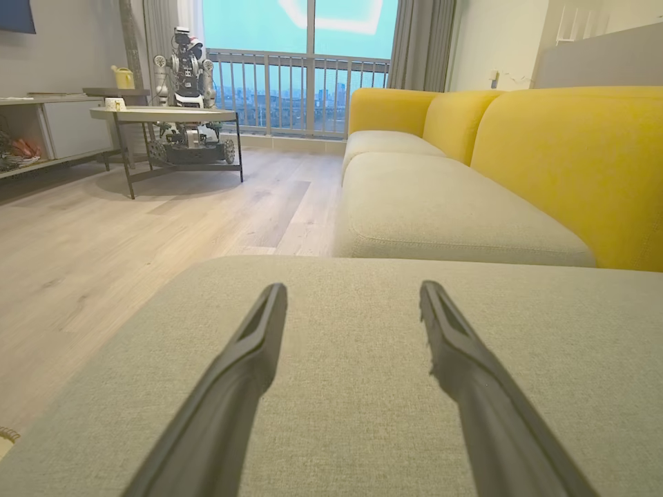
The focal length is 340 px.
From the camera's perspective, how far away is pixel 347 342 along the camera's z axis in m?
0.332

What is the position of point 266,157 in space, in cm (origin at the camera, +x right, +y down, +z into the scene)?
(-61.9, -87.4, 322.1)

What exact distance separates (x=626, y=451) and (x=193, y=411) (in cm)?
31.3

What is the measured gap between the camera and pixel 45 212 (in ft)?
5.702

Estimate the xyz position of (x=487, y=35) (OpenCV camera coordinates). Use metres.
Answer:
(1.107, -1.519, 2.258)

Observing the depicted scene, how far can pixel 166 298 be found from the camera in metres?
0.431

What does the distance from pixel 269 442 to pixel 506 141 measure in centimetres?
133.9

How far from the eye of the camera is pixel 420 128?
2625 millimetres

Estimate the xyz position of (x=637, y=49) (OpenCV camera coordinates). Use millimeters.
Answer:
(1027, -669, 1006)

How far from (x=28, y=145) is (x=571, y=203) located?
2.747 metres

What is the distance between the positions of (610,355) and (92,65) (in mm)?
3579

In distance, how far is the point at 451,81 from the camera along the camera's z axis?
3.048m

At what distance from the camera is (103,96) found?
2.437m

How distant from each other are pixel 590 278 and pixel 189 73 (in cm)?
288.4

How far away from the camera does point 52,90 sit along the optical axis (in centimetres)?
236.9

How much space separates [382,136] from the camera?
2.194m

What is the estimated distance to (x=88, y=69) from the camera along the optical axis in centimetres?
264.8

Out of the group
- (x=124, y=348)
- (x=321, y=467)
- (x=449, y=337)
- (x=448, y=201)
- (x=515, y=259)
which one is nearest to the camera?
(x=449, y=337)

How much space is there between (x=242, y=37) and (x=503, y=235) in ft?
12.724

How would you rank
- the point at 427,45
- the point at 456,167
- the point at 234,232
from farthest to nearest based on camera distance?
the point at 427,45
the point at 234,232
the point at 456,167

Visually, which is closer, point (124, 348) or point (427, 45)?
point (124, 348)

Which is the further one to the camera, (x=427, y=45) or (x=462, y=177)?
(x=427, y=45)

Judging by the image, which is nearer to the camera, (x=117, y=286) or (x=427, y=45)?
(x=117, y=286)
